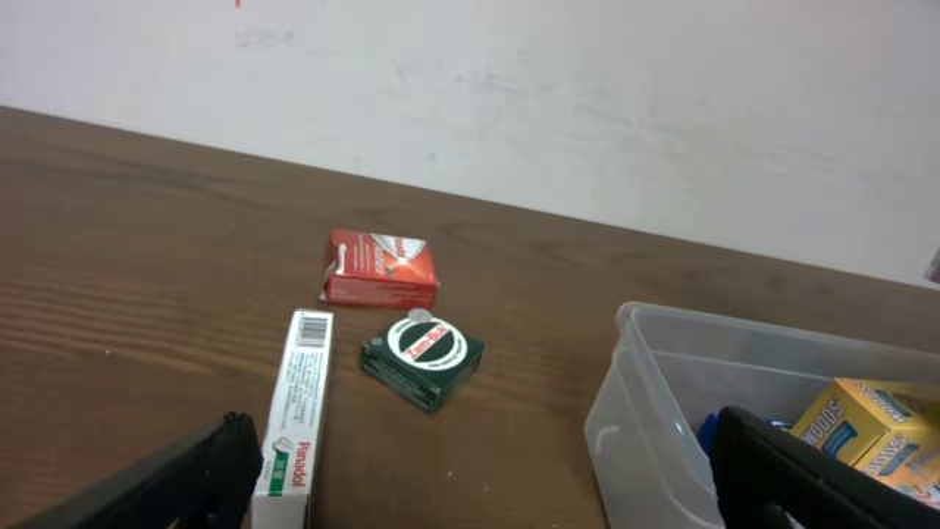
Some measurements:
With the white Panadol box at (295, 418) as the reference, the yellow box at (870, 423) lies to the right in the picture.
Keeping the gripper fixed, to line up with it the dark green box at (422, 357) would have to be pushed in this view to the right.
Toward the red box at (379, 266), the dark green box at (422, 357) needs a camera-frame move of 1.6 inches left, 2.4 inches up and 2.6 inches forward.
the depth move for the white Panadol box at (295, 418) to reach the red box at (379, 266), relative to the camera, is farther
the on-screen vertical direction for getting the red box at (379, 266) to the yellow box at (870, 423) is down
